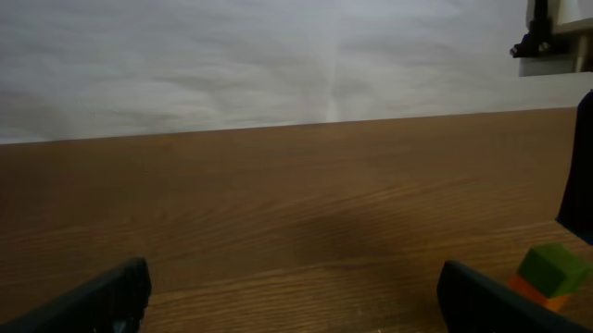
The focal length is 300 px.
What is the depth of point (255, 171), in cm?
49.3
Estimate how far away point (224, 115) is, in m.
0.624
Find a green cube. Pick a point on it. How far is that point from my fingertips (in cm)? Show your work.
Where the fingertips would meet: pixel (290, 278), depth ≈ 9.6 cm
Green cube: pixel (553, 266), depth ≈ 21.0 cm
Forward = object depth - fingertip depth = 21.0 - 9.6 = 11.4 cm
Right of the fingertips ≈ 18.6 cm
Down from the fingertips ≈ 3.5 cm
Distance = √(forward² + right² + down²) = √(11.4² + 18.6² + 3.5²) = 22.1 cm
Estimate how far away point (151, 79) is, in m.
0.549
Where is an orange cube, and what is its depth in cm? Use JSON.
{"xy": [533, 289], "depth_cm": 22.5}
